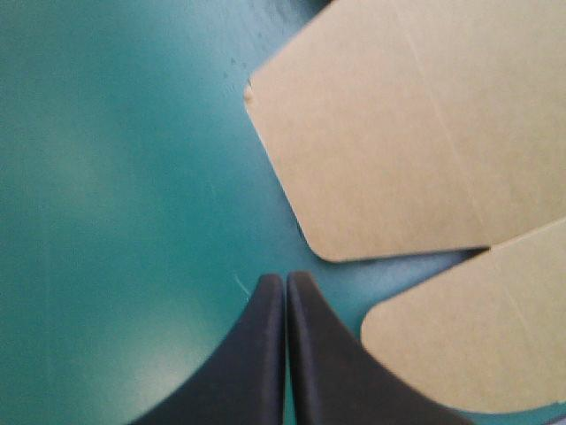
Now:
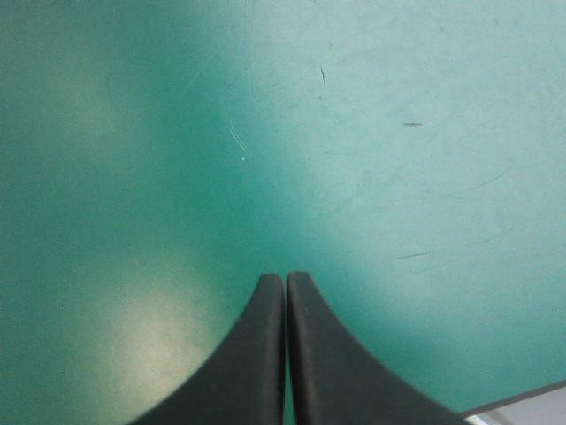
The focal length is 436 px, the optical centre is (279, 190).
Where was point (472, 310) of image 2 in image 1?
hidden
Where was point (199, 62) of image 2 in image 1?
[207, 233]
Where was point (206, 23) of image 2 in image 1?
[208, 202]
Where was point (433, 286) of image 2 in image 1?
hidden
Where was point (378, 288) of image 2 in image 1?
hidden
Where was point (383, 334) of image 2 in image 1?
out of view
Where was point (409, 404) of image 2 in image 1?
on the gripper
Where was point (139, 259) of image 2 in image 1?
hidden
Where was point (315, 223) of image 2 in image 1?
hidden
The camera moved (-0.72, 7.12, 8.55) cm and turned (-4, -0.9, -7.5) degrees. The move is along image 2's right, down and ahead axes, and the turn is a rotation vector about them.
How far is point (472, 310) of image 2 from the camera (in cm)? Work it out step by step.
Same point in image 1: hidden, so can't triangulate
Estimated depth ≈ 20.1 cm
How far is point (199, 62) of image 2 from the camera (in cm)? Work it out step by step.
Same point in image 1: (207, 233)
Lens distortion: small
Corrected for the turn = (207, 233) rotated by (4, 0.9, 7.5) degrees = (211, 193)
Parallax in y = 193 − 62 = 131 px
Pixels from centre = 193 − 190 = 3 px
Depth = (focal length × move down − pixels from centre × move ahead) ÷ parallax = (436 × 7.12 − 3 × 8.55) ÷ 131 = (3104.32 − 25.65) ÷ 131 = 3078.67 ÷ 131 = 23.5 cm
